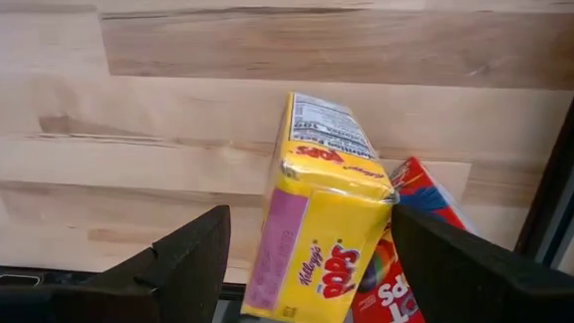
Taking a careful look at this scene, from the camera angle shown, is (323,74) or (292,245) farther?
(323,74)

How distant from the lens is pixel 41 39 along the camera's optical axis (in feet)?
0.690

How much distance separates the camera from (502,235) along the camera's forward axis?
248mm

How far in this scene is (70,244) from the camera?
0.289 metres

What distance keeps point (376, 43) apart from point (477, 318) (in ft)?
0.545

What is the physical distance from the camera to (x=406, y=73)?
202 millimetres

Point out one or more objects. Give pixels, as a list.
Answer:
- red box [398, 272]

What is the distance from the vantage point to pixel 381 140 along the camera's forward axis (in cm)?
22.2

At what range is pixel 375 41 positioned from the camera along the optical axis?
0.639ft

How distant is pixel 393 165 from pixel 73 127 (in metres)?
0.235

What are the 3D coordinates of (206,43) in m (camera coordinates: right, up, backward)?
(-0.051, 0.074, -0.203)

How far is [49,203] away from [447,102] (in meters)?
0.320

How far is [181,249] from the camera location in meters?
0.072

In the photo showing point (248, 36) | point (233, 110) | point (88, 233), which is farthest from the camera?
point (88, 233)

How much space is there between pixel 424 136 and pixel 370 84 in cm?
5.2

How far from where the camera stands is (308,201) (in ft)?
0.338

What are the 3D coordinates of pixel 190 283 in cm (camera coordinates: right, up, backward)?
(-2.1, -2.7, -7.2)

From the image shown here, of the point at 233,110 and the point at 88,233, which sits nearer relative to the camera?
the point at 233,110
